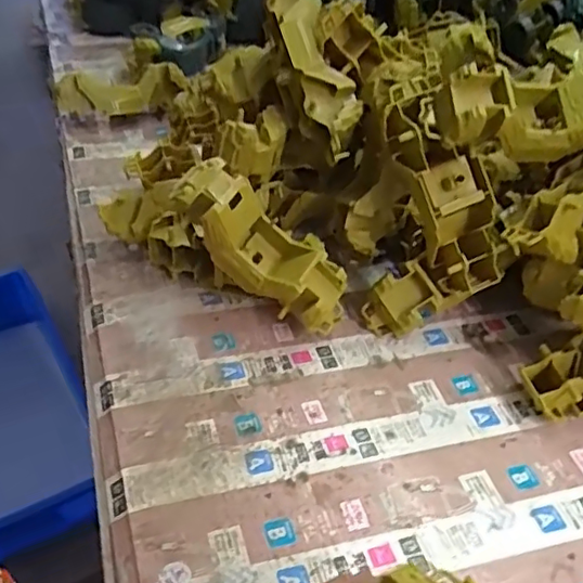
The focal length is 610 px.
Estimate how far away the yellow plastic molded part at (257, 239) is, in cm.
51.9
